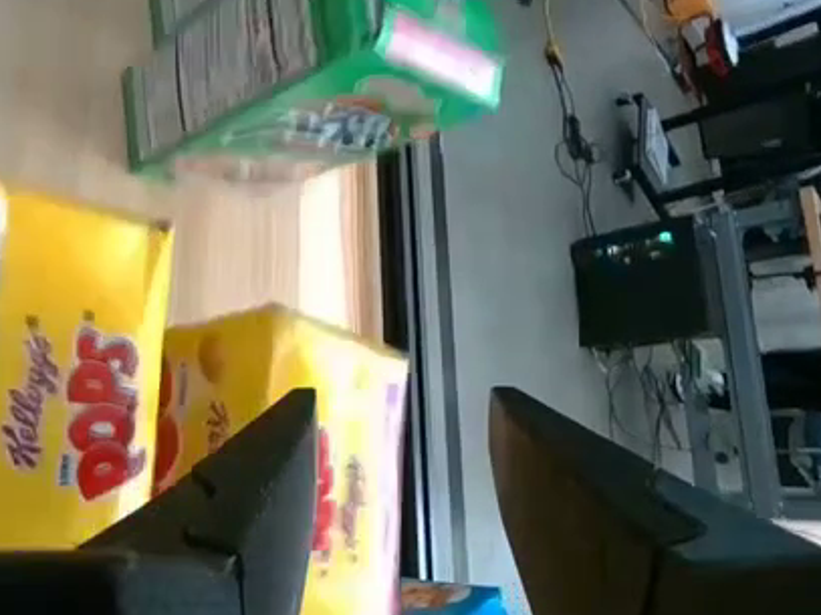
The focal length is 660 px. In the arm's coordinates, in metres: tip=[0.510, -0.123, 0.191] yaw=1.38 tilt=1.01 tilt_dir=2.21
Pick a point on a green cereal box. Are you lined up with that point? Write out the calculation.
Green cereal box: at (333, 59)
Going straight down, the gripper lands at: (40, 456)
Gap right in the image: about 0.018 m
Gap up in the image: about 0.101 m
Image right, in the arm's axes = (cos(yaw), sin(yaw)) = (cos(1.38), sin(1.38)) = (0.190, 0.982)
Image up, in the arm's axes = (-sin(yaw), cos(yaw)) = (-0.982, 0.190)
Move = gap right * image right + gap up * image up = 0.018 * (0.190, 0.982) + 0.101 * (-0.982, 0.190) = (-0.096, 0.037) m
New position = tip + move = (0.510, -0.123) + (-0.096, 0.037) = (0.414, -0.086) m
Length of the move = sqrt((-0.096)^2 + 0.037^2) = 0.103 m
Lined up (within 0.02 m)? 0.103 >= 0.02, so no
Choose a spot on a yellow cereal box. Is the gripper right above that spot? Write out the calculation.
Yellow cereal box: at (259, 353)
Going straight down, the gripper lands at: (40, 456)
Gap right in the image: about -0.008 m (as if seen from straight overhead; perspective puts the point's pixel right of the landing spot)
Gap up in the image: about 0.014 m
Image right, in the arm's axes = (cos(yaw), sin(yaw)) = (cos(1.38), sin(1.38)) = (0.190, 0.982)
Image up, in the arm's axes = (-sin(yaw), cos(yaw)) = (-0.982, 0.190)
Move = gap right * image right + gap up * image up = -0.008 * (0.190, 0.982) + 0.014 * (-0.982, 0.190) = (-0.015, -0.005) m
New position = tip + move = (0.510, -0.123) + (-0.015, -0.005) = (0.495, -0.128) m
Length of the move = sqrt((-0.015)^2 + (-0.005)^2) = 0.016 m
Lined up (within 0.02 m)? 0.016 < 0.02, so yes
